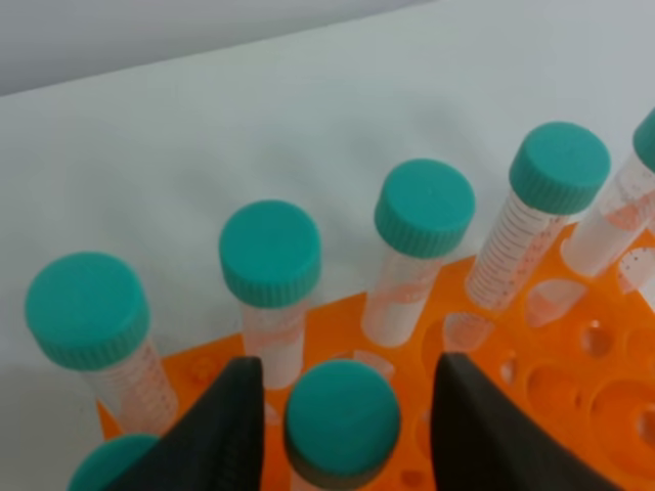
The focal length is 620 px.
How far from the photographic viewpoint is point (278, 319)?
129 millimetres

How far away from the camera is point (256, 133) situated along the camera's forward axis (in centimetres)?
29.2

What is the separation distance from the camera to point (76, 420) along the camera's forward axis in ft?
0.715

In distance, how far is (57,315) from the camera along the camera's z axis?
0.357 ft

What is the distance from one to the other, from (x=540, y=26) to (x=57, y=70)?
10.07 inches

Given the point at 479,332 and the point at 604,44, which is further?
the point at 604,44

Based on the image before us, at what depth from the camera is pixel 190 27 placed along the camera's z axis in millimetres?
314

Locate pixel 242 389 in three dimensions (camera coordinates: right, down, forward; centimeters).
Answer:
(-1.5, 2.3, 10.4)

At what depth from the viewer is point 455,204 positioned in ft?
0.421

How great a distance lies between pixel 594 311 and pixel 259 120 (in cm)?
17.2

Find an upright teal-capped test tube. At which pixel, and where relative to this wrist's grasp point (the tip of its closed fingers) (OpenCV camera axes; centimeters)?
(343, 419), offset (-0.2, -0.2, -2.3)

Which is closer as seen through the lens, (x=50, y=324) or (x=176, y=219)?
(x=50, y=324)

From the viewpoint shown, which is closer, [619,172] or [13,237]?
[619,172]

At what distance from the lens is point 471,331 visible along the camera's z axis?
0.193 metres

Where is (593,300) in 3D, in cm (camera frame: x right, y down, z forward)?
(8.3, 1.6, 20.1)

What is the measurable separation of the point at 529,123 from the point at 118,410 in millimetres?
246

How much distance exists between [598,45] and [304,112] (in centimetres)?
17.1

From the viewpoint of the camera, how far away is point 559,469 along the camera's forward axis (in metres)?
0.082
